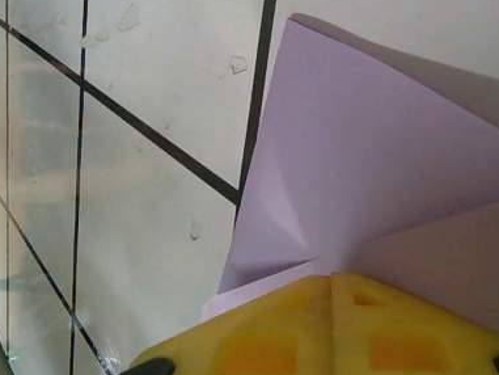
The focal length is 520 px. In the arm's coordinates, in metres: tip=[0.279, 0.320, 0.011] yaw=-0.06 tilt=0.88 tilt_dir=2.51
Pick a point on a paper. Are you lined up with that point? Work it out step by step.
Paper: pixel (364, 157)
Going straight down, the gripper lands at: (349, 295)
Gap right in the picture ≈ 0.005 m
Gap up in the picture ≈ 0.026 m
Picture right, in the arm's axes = (cos(yaw), sin(yaw)) = (cos(-0.06), sin(-0.06)) = (0.998, -0.060)
Picture up, in the arm's axes = (-sin(yaw), cos(yaw)) = (0.060, 0.998)
Move = gap right × picture right + gap up × picture up = 0.005 × (0.998, -0.060) + 0.026 × (0.060, 0.998) = (0.007, 0.026) m
New position = tip + move = (0.279, 0.320) + (0.007, 0.026) = (0.286, 0.346) m
Distance to move = √(0.007² + 0.026²) = 0.027 m
Lined up (within 0.02 m)? 0.027 ≥ 0.02, so no
